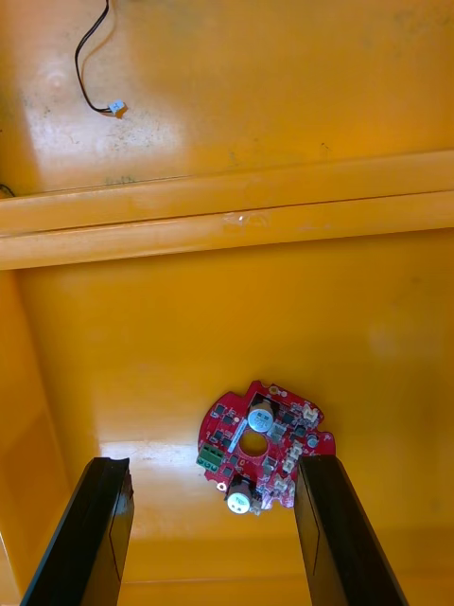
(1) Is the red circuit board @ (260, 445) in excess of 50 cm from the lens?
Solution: No
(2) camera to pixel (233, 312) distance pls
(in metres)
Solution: The estimated depth of pixel (233, 312) from the camera is 0.235 m.
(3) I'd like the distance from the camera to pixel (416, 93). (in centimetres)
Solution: The range from the camera to pixel (416, 93) is 20.0 cm.
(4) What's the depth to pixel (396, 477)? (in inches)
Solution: From the lens, pixel (396, 477) is about 10.3 in away.
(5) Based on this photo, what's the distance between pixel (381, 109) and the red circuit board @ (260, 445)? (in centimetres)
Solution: In the real scene, pixel (381, 109) and the red circuit board @ (260, 445) are separated by 21.9 cm, point to point.
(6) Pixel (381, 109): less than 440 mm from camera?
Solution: Yes
